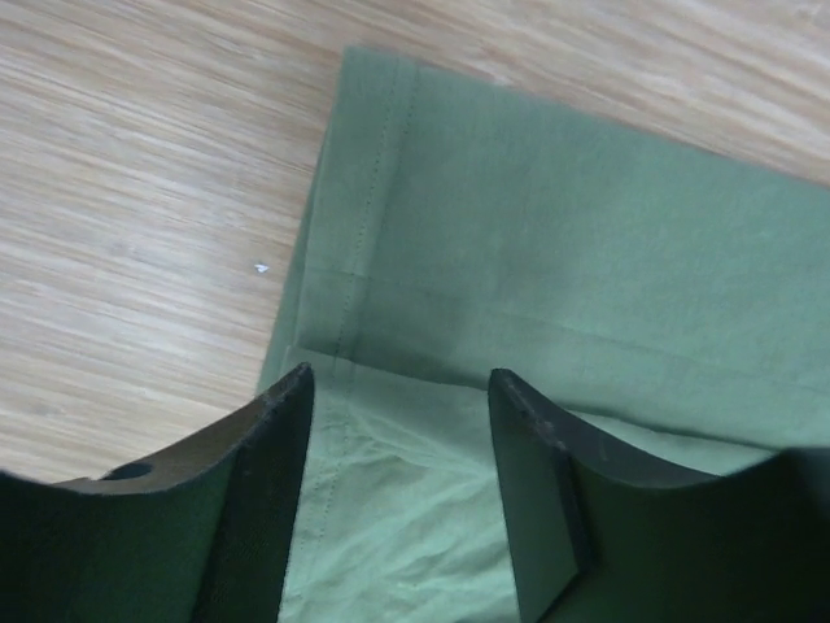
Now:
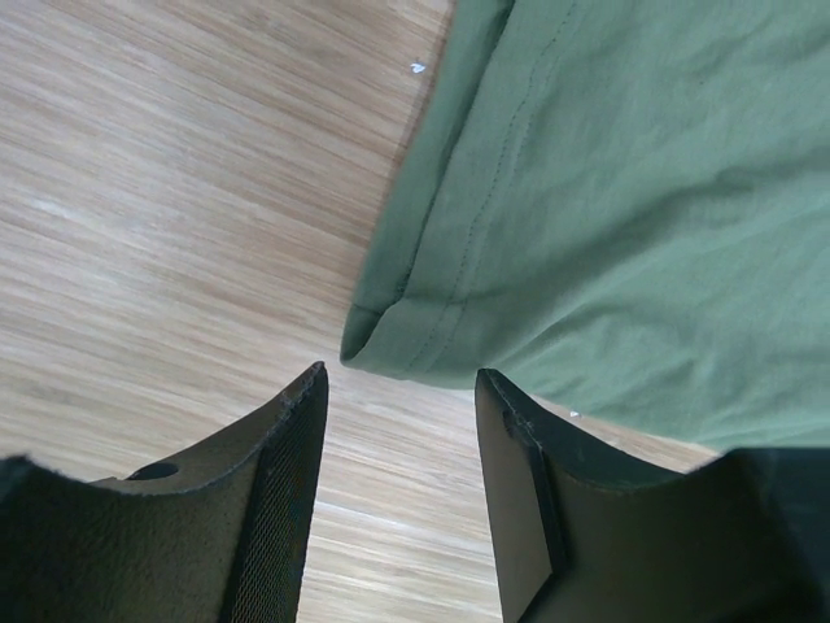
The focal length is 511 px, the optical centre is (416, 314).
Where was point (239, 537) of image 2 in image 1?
on the gripper
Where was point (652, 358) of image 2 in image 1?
hidden
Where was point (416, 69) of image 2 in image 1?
[261, 269]
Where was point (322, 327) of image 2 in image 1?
hidden
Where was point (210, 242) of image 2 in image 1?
[111, 420]
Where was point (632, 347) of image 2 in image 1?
hidden
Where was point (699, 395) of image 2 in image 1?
hidden
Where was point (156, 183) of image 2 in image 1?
[59, 379]
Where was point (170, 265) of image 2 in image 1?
[81, 440]
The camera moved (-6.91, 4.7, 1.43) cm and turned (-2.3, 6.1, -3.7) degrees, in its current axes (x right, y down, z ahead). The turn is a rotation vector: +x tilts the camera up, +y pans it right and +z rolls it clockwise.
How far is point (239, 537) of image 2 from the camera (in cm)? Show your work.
In image 1: it moves with the camera, so can't triangulate
Estimated depth: about 7.0 cm
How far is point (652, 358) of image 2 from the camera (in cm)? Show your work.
In image 1: hidden, so can't triangulate
Estimated depth: about 19.7 cm
